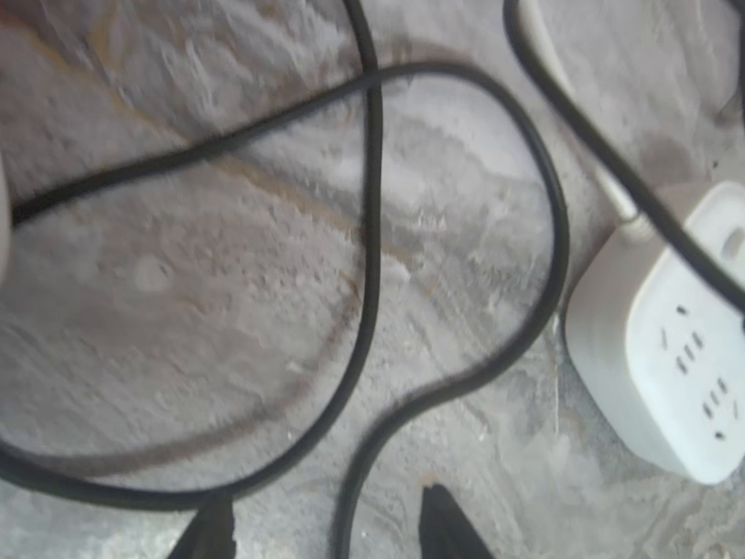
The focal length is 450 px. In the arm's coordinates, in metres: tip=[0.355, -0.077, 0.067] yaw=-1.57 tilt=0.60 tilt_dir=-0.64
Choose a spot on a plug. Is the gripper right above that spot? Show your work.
Plug: pixel (683, 386)
Where the gripper would land: (266, 423)
Offset right in the picture: about 0.152 m
Offset up in the picture: about 0.002 m
Picture right, in the arm's axes = (cos(yaw), sin(yaw)) = (cos(-1.57), sin(-1.57)) = (0.001, -1.000)
Picture up, in the arm's axes = (-sin(yaw), cos(yaw)) = (1.000, 0.001)
Move = offset right * picture right + offset up * picture up = 0.152 * (0.001, -1.000) + 0.002 * (1.000, 0.001) = (0.002, -0.152) m
New position = tip + move = (0.355, -0.077) + (0.002, -0.152) = (0.357, -0.229) m
Length of the move = sqrt(0.002^2 + (-0.152)^2) = 0.152 m
Lined up (within 0.02 m)? 0.152 >= 0.02, so no
